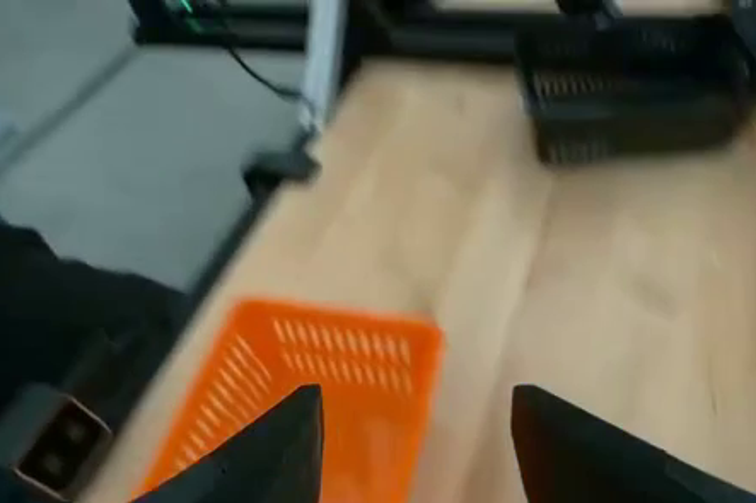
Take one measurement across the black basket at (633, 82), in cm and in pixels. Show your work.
Actual size ≈ 16.2 cm
Edges: (525, 97), (747, 70)
Size in pixels = √((747 - 525)² + (97 - 70)²) = 224 px
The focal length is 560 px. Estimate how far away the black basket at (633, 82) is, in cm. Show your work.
Distance from the camera = focal length · actual size / size in pixels = 560 · 16.2 / 224 = 40.5 cm
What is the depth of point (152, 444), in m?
0.314
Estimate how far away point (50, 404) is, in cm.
27.4
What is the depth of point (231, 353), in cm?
28.7
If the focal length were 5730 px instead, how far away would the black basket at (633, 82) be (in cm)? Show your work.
Distance from the camera = focal length · actual size / size in pixels = 5730 · 16.2 / 224 = 414.4 cm
